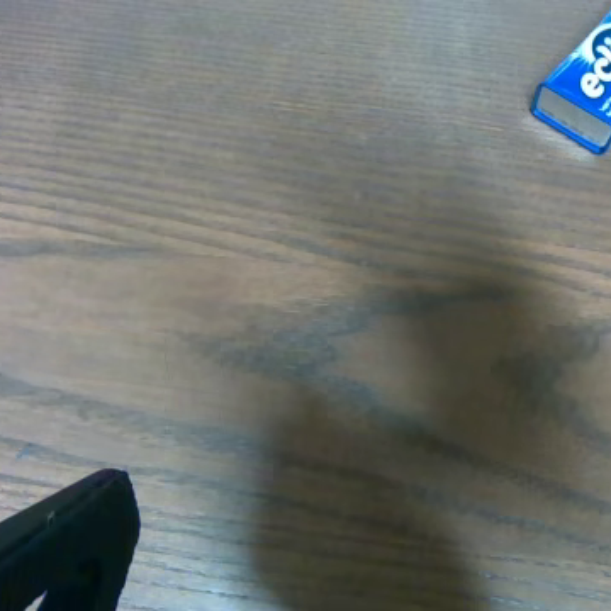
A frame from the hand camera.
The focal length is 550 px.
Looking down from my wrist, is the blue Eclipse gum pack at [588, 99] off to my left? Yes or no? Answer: no
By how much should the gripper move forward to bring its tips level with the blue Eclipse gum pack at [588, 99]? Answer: 17.0 cm ahead.
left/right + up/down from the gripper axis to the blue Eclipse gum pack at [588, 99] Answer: You'd move 8.3 cm to the right and 5.0 cm up.
